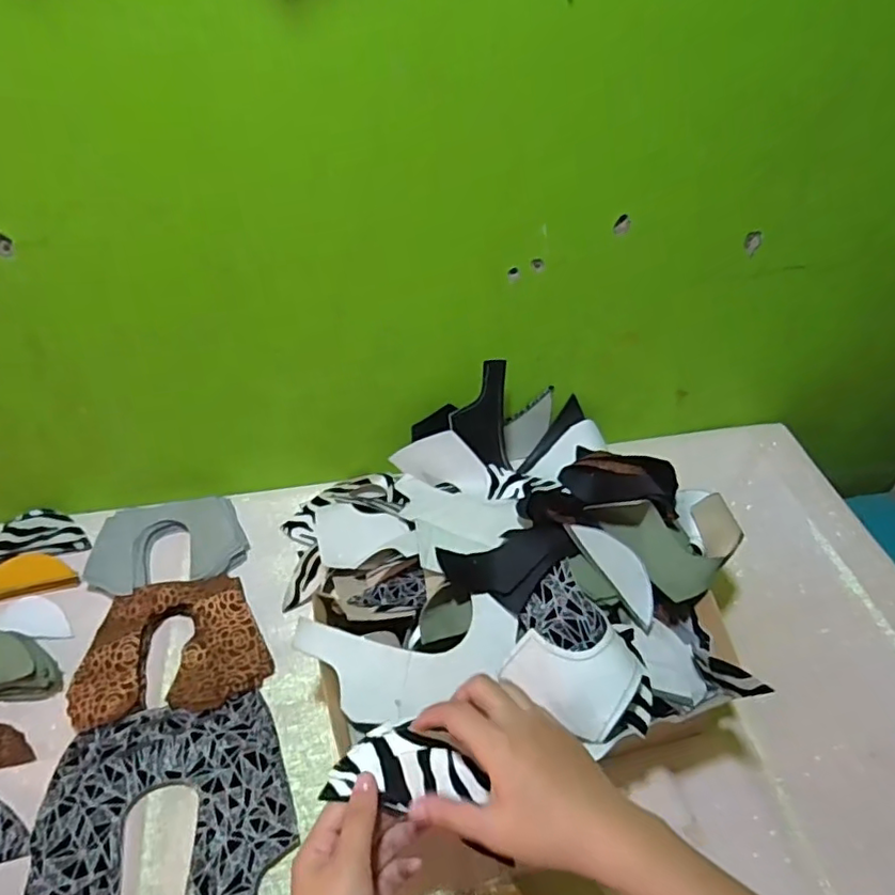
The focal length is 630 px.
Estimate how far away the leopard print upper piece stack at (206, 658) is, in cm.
61.9
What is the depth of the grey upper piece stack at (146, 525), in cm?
70.6
